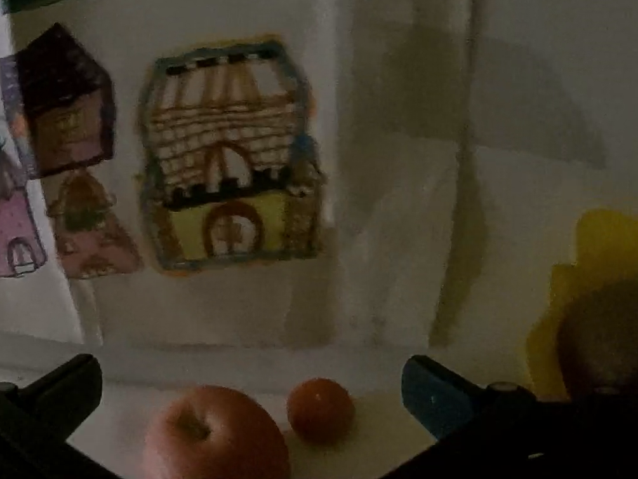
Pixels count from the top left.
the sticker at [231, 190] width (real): 74 millimeters
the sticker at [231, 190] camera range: 201 millimeters
